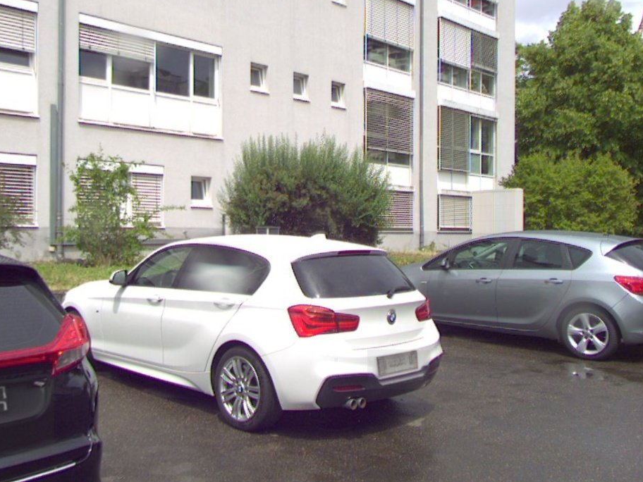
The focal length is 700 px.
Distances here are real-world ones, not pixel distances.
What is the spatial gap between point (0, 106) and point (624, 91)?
29944 mm

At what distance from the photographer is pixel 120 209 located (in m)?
15.6

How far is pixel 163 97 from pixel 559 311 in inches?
426

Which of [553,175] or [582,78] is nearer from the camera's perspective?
[553,175]

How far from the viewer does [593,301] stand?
30.0 feet

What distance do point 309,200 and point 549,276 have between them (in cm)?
535

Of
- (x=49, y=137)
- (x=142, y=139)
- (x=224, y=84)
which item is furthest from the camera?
(x=224, y=84)

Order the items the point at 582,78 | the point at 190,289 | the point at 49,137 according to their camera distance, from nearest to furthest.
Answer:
1. the point at 190,289
2. the point at 49,137
3. the point at 582,78

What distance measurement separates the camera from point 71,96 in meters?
14.4

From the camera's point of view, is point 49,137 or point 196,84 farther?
point 196,84

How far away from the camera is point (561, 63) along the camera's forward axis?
124ft

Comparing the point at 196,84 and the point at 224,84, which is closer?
the point at 224,84

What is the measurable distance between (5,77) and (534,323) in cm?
1076

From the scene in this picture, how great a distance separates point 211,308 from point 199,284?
0.27m

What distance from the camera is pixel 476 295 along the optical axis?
978cm

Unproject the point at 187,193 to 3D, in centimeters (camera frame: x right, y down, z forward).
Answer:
(-330, -111, 1685)

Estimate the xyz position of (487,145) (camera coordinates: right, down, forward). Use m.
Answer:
(6.88, -3.90, 30.85)

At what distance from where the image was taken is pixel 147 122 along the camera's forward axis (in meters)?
16.1

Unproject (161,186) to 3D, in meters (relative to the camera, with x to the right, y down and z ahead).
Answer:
(-3.82, -1.26, 16.38)

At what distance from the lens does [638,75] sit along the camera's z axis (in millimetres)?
36600

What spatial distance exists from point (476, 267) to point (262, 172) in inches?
202

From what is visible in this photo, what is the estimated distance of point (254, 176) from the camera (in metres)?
13.5

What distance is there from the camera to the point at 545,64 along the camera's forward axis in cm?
3866
